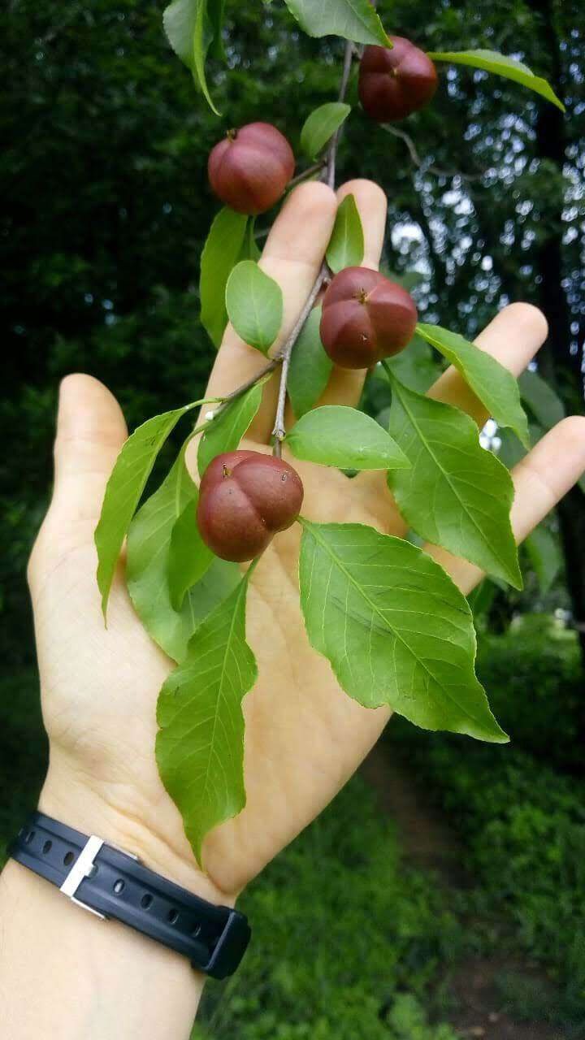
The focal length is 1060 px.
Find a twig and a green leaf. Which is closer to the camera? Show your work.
Twig: pixel (308, 304), depth ~ 30.2 cm
Green leaf: pixel (206, 721), depth ~ 25.7 cm
Comparison: 25.7 < 30.2
Closer: green leaf
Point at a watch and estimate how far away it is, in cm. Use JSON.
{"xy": [132, 894], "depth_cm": 31.3}
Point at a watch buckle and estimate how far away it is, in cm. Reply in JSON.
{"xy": [86, 871], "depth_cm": 31.3}
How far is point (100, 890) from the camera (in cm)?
31.1
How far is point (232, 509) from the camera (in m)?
0.24
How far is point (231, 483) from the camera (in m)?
0.24
